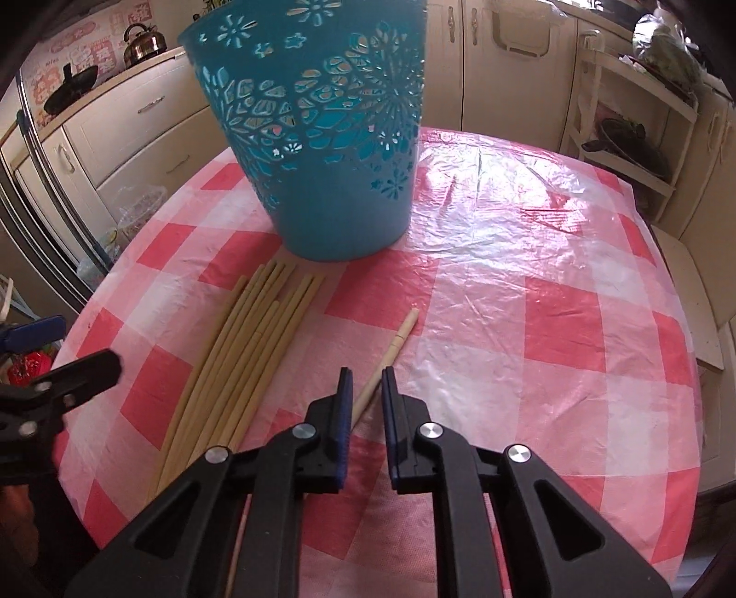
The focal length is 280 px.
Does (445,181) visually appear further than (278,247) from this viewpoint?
Yes

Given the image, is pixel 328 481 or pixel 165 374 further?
pixel 165 374

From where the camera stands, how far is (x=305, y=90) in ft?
0.278

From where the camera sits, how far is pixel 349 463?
109 millimetres

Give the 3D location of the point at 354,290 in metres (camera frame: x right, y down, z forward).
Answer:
(-0.008, -0.010, 0.164)

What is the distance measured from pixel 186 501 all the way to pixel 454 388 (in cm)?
11.6

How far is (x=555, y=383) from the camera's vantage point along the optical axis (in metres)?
0.116

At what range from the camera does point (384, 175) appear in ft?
0.448

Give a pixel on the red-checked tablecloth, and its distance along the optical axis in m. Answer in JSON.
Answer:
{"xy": [529, 295], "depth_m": 0.149}

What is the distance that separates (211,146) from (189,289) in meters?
1.340

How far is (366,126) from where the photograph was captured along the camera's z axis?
0.108 m

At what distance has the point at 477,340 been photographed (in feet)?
0.450

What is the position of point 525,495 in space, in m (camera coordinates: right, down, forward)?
(0.039, 0.046, 0.051)

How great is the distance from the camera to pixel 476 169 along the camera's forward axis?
9.05 inches

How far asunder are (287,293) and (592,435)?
188 millimetres

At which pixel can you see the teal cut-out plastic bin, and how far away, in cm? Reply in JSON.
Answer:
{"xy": [322, 152], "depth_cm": 11.2}

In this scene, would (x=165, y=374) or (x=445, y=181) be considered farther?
(x=445, y=181)

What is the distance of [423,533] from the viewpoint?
8.7 centimetres

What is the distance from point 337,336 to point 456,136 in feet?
0.910
